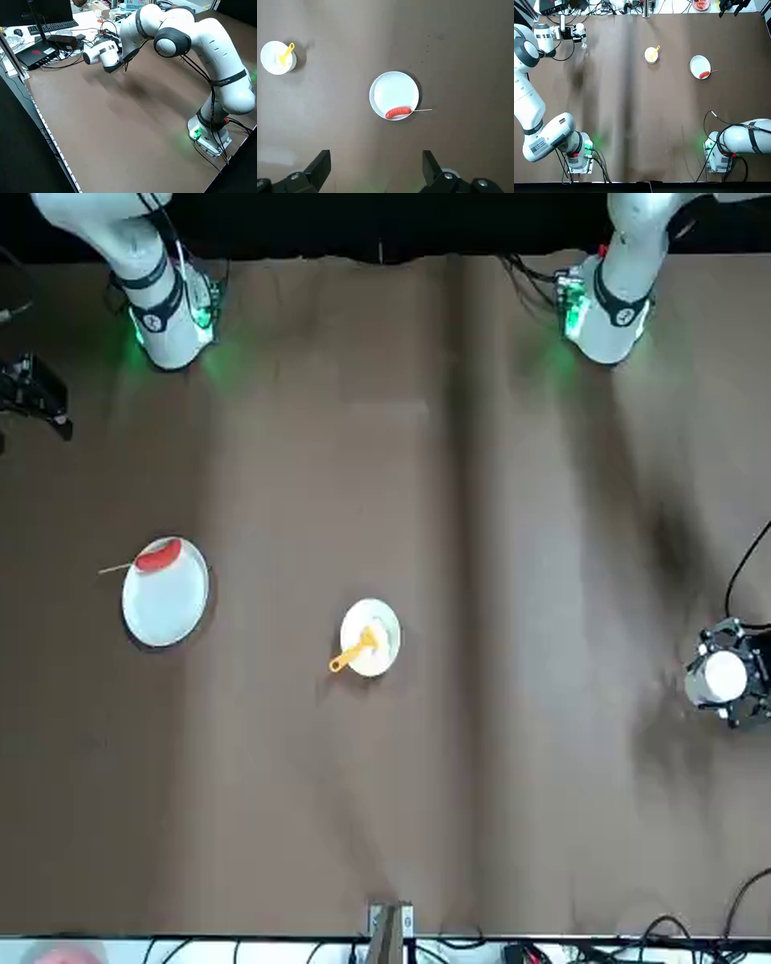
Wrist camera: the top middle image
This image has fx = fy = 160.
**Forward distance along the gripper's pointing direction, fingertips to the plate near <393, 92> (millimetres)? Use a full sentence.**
To be level with the plate near <393, 92>, the gripper must still advance 442 mm.

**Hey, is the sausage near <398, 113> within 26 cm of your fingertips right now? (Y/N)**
N

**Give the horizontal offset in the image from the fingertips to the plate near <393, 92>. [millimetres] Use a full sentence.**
With respect to the gripper tips, the lateral displacement of the plate near <393, 92> is 34 mm right.

